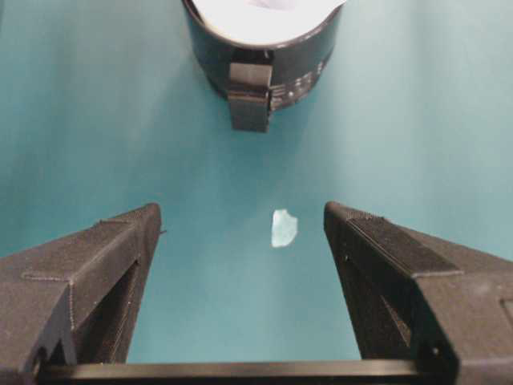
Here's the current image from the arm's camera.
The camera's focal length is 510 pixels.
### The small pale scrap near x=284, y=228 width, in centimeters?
1.3 cm

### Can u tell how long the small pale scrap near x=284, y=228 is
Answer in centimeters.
1.9 cm

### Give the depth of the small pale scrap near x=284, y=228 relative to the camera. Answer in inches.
9.6 in

